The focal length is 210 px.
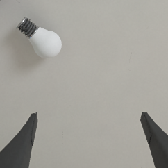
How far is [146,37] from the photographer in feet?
0.798

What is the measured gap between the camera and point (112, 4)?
0.218m

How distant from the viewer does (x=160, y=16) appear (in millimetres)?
229

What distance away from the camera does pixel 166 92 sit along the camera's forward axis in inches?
11.44

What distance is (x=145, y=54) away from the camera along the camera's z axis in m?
0.256
